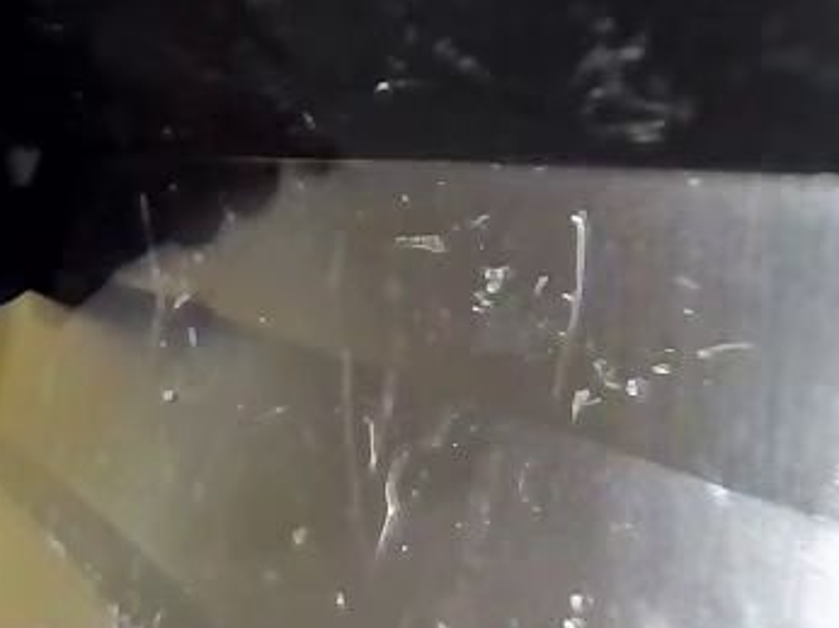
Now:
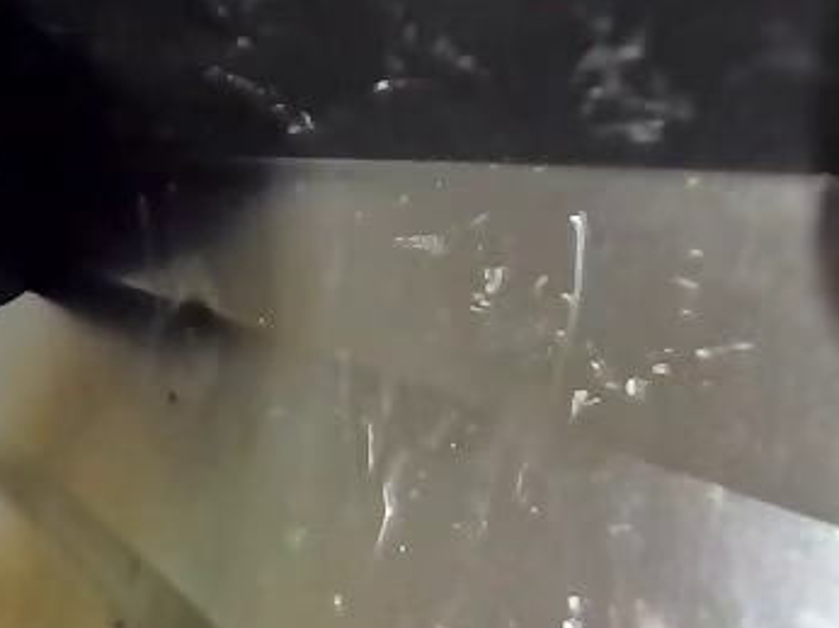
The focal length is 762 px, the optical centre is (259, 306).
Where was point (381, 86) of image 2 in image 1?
on the gripper
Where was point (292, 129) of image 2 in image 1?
on the gripper
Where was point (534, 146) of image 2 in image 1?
on the gripper
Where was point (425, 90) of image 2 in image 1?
on the gripper
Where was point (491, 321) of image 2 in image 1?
moved
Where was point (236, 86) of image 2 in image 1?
on the gripper
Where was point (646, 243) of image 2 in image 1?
on the gripper
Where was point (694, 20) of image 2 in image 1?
on the gripper
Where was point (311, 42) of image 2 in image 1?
on the gripper
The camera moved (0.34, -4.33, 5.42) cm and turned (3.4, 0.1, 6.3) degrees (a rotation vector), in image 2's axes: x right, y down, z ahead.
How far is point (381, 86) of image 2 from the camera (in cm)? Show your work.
Same point in image 1: it moves with the camera, so can't triangulate
Estimated depth ≈ 6.3 cm
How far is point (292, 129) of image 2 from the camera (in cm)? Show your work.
Same point in image 1: it moves with the camera, so can't triangulate
Estimated depth ≈ 7.6 cm
